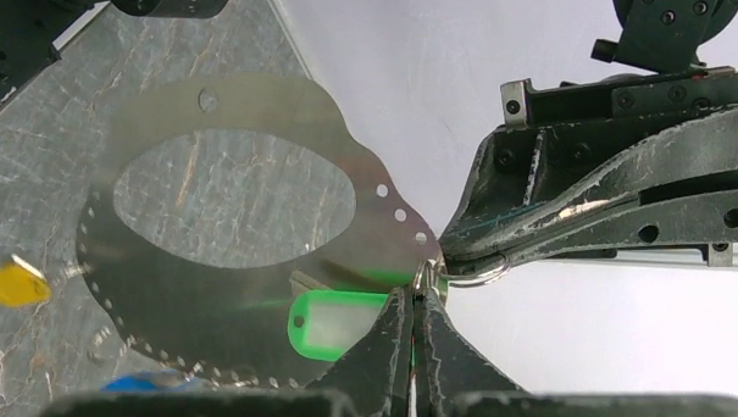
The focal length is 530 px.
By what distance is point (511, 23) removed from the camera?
0.688 m

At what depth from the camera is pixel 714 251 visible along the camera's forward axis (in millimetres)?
201

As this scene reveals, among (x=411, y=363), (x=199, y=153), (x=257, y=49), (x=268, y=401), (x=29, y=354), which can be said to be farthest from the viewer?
(x=257, y=49)

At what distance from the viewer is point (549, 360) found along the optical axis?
2.884ft

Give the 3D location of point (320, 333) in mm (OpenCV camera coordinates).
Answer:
(-15, 41, 173)

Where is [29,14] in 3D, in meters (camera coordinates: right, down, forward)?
(-0.248, -0.143, 0.421)

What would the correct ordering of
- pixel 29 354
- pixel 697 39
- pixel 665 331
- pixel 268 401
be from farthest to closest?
pixel 665 331 > pixel 29 354 > pixel 697 39 > pixel 268 401

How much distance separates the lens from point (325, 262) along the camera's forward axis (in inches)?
6.86

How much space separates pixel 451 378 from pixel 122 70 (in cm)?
49.9

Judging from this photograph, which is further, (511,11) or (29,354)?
(511,11)

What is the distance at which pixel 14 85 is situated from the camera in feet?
1.366

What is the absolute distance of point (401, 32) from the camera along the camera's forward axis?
0.753 m

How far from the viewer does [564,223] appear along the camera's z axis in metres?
0.170

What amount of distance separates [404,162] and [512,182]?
2.485 feet

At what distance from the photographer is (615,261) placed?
95.7 centimetres

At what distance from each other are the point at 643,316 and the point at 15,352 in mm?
878

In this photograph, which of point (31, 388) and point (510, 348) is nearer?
point (31, 388)

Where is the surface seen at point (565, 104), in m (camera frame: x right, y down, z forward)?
(0.083, -0.044, 0.219)

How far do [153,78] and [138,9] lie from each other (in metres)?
0.158

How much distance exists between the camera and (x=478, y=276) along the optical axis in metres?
0.162

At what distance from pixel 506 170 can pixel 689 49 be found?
0.113m

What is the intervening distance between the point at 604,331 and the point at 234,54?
73.0 cm

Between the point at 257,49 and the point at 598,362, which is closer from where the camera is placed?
the point at 257,49
